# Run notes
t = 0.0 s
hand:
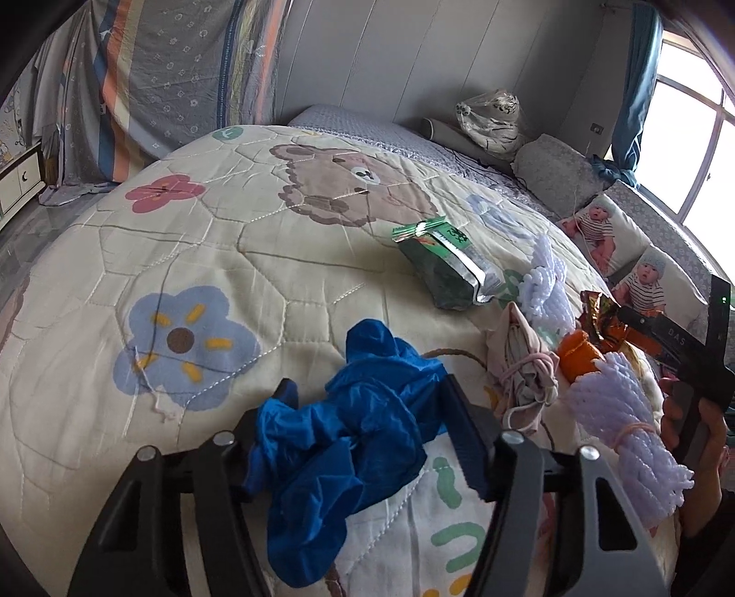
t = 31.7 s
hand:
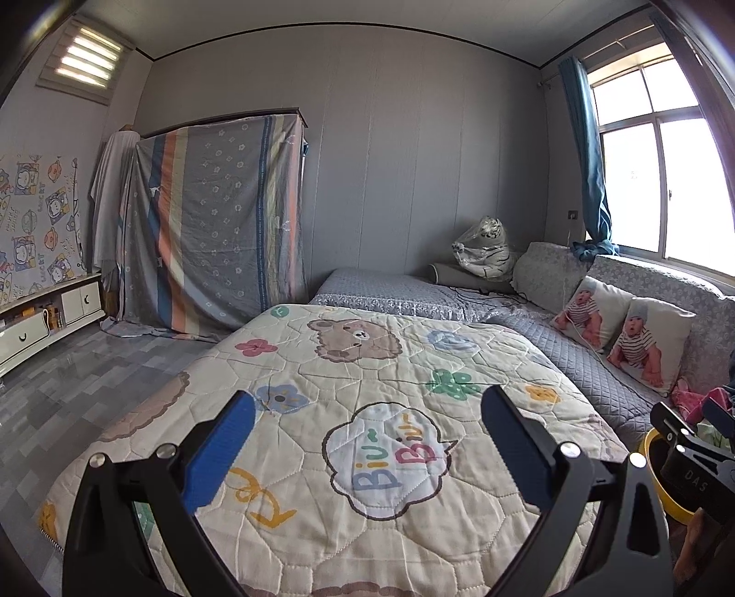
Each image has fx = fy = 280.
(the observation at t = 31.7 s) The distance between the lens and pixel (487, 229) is 1982 mm.
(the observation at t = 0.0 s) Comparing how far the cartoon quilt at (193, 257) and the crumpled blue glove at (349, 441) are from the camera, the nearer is the crumpled blue glove.
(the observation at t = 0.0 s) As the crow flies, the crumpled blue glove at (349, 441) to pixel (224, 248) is 151 mm.
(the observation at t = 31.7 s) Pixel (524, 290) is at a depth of 1990 mm.
